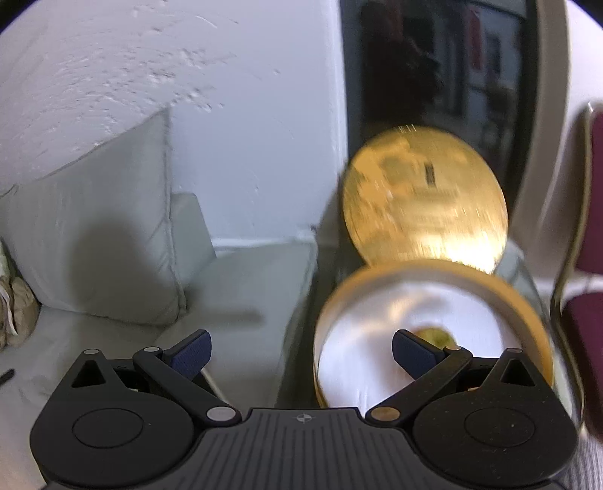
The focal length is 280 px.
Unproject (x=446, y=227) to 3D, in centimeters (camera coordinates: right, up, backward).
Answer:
(27.0, 7.4, -48.8)

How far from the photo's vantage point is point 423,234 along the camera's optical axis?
494 mm

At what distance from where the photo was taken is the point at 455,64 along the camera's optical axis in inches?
16.96

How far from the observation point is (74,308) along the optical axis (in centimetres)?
60.4

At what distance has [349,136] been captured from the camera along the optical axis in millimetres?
580

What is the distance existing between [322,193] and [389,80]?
301 mm

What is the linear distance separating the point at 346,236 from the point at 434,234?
0.214m

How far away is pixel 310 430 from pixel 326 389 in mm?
331

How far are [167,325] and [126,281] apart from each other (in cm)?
13.3

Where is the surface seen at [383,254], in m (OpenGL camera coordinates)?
(0.144, 0.022, -0.502)

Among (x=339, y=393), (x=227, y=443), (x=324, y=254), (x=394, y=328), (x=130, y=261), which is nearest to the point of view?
(x=227, y=443)

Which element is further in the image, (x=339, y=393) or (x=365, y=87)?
(x=365, y=87)

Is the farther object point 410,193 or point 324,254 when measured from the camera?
point 324,254

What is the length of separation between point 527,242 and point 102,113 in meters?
1.133

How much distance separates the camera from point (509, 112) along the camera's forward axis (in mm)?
463

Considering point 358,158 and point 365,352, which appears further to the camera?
point 358,158

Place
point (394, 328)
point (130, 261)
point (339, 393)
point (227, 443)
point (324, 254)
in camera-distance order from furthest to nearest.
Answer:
point (324, 254)
point (130, 261)
point (394, 328)
point (339, 393)
point (227, 443)

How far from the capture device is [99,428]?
0.045 meters

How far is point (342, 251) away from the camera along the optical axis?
648mm

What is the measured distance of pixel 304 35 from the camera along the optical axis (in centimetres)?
36.7

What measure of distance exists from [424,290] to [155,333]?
0.557 metres

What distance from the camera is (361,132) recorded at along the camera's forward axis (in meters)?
0.574

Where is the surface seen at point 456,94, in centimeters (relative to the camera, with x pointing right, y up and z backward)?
(34.2, 38.6, -47.6)
